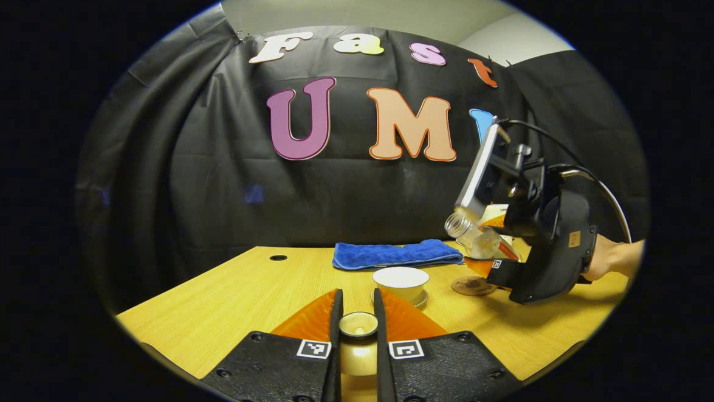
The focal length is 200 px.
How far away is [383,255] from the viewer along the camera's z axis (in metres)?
0.44

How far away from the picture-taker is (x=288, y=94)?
578mm

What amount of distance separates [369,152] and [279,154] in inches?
12.19

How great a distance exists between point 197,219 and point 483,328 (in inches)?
31.73

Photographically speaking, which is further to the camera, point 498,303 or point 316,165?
point 316,165

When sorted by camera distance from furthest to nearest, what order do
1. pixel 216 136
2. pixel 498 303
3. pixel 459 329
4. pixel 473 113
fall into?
pixel 473 113
pixel 216 136
pixel 498 303
pixel 459 329

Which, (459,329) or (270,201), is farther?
(270,201)

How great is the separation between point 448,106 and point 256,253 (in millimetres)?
949

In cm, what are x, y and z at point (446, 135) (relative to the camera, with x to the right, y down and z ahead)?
(33.5, -28.1, 64.1)

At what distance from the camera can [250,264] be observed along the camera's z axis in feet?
1.43

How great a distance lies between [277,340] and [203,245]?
0.69 m

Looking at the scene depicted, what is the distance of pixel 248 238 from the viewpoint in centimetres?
62.2

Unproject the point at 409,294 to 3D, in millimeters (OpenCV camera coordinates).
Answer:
(74, 147, 236)

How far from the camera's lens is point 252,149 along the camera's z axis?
23.95 inches

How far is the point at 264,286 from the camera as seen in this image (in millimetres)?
313

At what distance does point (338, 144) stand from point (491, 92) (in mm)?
872

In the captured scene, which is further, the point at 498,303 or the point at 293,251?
the point at 293,251

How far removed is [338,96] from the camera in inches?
23.79

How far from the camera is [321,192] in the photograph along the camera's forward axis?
640 mm

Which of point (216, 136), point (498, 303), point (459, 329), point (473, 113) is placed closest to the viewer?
point (459, 329)

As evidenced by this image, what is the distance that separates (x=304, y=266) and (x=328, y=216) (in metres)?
0.23

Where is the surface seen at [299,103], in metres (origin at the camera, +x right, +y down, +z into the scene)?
(-0.203, -0.392, 0.583)

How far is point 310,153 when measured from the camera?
59.0 cm
